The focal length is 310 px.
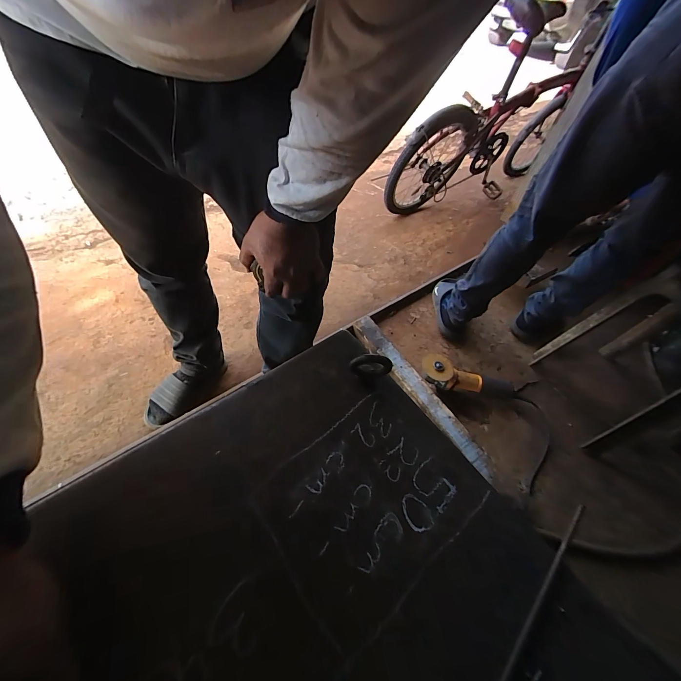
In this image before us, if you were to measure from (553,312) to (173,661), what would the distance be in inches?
46.48

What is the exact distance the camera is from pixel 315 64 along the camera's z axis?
23.1cm

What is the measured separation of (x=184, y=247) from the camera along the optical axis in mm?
554

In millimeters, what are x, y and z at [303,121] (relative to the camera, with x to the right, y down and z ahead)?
(-34, -199, 285)

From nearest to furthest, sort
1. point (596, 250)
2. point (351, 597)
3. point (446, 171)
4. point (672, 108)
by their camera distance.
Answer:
point (351, 597) → point (672, 108) → point (596, 250) → point (446, 171)

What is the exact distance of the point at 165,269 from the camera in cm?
54.9

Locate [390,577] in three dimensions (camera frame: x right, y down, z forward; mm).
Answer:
(37, 176, 234)

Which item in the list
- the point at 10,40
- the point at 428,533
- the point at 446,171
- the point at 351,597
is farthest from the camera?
the point at 446,171

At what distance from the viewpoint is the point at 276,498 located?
250mm

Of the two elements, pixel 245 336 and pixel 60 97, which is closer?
pixel 60 97

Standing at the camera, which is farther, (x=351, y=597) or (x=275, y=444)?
(x=275, y=444)

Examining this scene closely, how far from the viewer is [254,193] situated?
438 millimetres

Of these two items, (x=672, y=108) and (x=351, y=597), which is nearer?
(x=351, y=597)

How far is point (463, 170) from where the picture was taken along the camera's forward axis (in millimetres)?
1606

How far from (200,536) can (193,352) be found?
60.6cm

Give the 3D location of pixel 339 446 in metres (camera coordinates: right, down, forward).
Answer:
(-0.001, 0.093, 0.277)

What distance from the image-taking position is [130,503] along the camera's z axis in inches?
8.99

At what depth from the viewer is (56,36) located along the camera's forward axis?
0.316 metres

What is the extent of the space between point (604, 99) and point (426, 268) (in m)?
0.775

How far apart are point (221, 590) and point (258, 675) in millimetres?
52

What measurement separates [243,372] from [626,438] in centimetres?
111.4

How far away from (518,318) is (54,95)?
49.06 inches

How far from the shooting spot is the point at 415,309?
1.128m
